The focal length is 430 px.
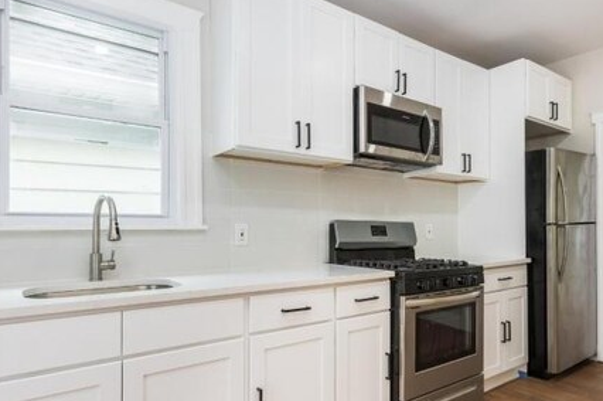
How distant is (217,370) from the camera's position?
5.68 feet

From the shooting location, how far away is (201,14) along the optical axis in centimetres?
246

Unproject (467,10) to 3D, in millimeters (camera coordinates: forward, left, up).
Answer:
(2991, -1170, 1318)

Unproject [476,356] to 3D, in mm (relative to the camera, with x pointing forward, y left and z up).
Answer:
(2556, -1100, -978)

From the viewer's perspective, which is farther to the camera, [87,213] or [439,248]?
[439,248]

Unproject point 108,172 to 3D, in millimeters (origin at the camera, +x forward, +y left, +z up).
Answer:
(2258, 934, 131)

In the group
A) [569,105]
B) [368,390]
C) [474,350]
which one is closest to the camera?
[368,390]

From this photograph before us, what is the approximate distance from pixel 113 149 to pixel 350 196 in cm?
146

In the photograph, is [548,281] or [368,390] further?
[548,281]

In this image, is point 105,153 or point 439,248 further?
point 439,248

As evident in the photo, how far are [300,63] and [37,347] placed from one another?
177 centimetres

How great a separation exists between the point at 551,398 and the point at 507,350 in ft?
1.36

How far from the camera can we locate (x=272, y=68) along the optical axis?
2.33 meters

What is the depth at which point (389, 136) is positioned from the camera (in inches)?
106

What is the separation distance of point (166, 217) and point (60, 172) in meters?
0.50

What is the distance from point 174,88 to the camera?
2393 mm

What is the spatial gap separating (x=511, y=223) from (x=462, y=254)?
0.53 metres

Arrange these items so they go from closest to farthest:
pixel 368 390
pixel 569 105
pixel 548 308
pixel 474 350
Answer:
1. pixel 368 390
2. pixel 474 350
3. pixel 548 308
4. pixel 569 105

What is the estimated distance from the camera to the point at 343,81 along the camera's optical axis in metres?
2.58

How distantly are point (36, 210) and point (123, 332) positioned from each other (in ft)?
2.83

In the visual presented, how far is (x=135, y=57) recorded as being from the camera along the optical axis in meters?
2.37

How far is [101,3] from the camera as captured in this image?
87.0 inches

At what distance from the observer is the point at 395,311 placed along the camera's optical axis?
226cm
